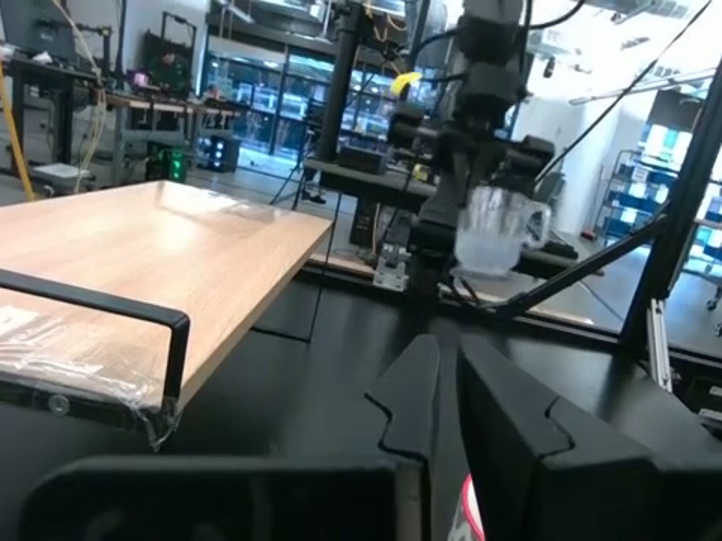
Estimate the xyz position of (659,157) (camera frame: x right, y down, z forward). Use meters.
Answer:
(2.834, -1.081, 4.373)

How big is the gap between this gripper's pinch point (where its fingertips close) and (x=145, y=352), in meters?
0.15

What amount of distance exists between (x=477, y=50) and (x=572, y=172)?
14.816 ft

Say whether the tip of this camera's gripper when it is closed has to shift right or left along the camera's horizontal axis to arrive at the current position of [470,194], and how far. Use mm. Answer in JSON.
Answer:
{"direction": "right", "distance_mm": 97}

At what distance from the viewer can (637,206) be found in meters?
4.48

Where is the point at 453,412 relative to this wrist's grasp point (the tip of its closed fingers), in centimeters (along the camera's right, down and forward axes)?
(7.6, 12.6, 38.5)

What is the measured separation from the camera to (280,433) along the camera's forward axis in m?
0.41

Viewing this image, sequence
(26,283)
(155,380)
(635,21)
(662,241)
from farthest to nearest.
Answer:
(635,21), (662,241), (155,380), (26,283)

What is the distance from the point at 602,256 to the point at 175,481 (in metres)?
0.83

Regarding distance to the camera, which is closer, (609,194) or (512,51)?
(512,51)

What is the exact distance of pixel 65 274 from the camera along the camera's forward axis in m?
0.28

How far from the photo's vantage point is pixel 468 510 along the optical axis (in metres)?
0.21

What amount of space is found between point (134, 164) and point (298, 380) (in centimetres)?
474.2

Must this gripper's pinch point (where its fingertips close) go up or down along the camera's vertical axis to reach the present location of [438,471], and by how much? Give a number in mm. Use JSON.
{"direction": "down", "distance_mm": 148}

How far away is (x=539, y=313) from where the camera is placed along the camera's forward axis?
842mm

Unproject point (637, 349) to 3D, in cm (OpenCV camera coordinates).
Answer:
(45.7, 13.1, 76.4)

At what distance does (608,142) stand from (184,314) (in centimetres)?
503.9

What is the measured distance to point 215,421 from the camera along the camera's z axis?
1.360 feet

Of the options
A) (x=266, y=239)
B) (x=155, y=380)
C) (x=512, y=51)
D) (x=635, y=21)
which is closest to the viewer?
(x=155, y=380)

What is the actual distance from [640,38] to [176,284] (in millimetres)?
5193

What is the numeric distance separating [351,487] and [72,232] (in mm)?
372

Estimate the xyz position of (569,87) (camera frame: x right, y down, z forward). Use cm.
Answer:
(200.8, -176.2, 452.5)

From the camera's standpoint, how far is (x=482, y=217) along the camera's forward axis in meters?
0.50

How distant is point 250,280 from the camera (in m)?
0.33

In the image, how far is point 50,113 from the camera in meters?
4.29

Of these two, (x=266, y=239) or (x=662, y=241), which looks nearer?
(x=266, y=239)
